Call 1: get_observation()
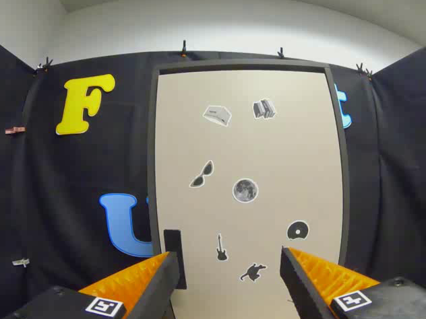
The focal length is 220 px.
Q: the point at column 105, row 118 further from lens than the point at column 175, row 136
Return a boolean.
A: True
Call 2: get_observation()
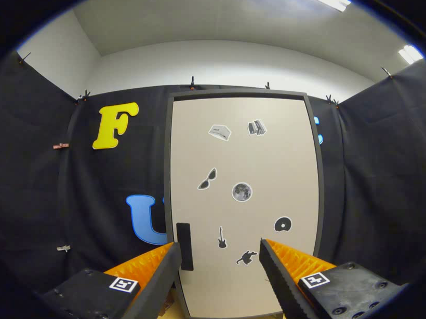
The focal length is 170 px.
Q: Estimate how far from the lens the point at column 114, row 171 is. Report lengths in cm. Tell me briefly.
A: The depth is 81.5 cm.
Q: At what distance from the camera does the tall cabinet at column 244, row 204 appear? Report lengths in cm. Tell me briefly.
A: Its depth is about 33.3 cm.
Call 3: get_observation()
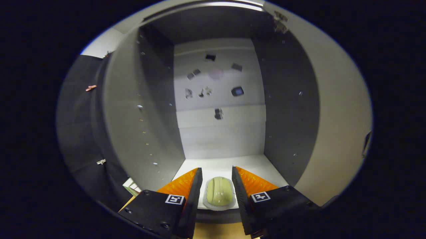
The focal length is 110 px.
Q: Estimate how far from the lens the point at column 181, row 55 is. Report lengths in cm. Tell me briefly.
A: Approximately 33.3 cm.
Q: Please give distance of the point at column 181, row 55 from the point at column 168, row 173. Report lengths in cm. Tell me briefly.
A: I get 48.6 cm.
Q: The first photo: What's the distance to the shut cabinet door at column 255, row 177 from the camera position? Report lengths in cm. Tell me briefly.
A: 35.9 cm from the camera.
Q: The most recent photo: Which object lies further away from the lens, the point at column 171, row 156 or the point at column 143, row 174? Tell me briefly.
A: It's the point at column 171, row 156.
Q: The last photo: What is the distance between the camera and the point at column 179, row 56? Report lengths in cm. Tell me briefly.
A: The depth is 33.5 cm.
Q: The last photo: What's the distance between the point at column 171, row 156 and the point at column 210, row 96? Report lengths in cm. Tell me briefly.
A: Just about 27.5 cm.
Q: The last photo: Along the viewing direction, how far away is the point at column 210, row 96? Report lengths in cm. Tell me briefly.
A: About 37.9 cm.
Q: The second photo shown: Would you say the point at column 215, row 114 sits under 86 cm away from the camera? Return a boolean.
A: True
